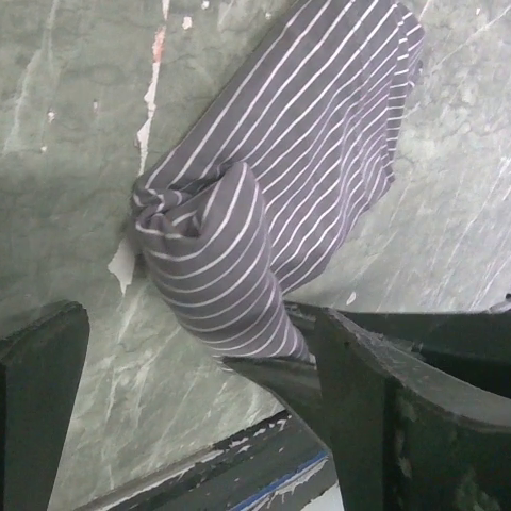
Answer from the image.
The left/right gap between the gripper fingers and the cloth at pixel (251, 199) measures 1.7cm right.
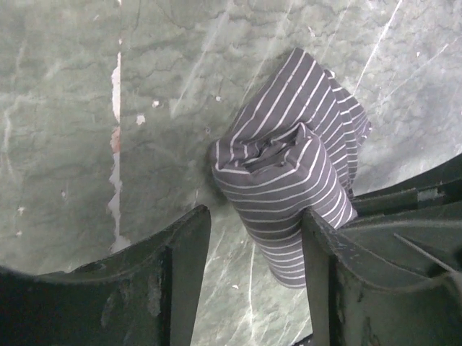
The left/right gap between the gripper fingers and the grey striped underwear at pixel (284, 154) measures 1.4cm right.
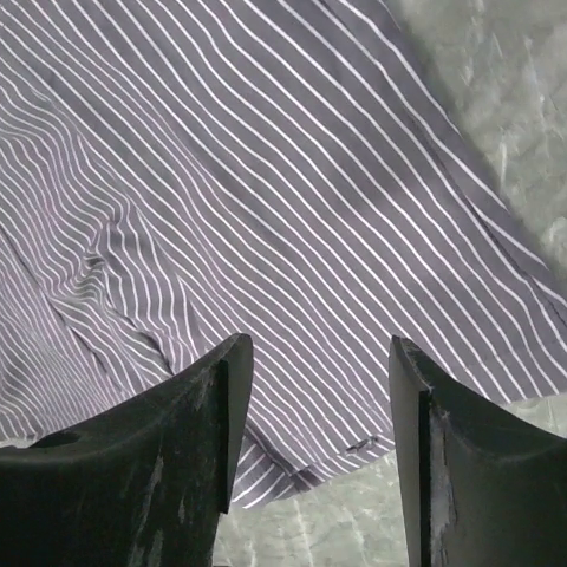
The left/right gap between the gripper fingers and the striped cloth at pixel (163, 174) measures 6.6cm left.
